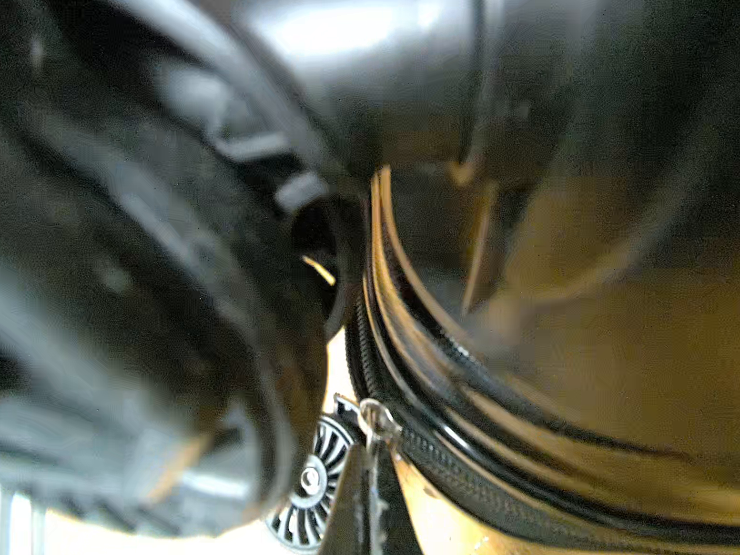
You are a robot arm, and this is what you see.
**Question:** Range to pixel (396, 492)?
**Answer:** About 7.6 cm

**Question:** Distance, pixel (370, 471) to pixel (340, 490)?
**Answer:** About 0.9 cm

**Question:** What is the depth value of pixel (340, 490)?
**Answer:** About 7.6 cm

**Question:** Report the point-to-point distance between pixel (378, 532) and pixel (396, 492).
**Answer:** About 1.1 cm

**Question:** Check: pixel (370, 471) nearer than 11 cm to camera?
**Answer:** Yep

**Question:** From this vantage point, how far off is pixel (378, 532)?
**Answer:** About 6.6 cm

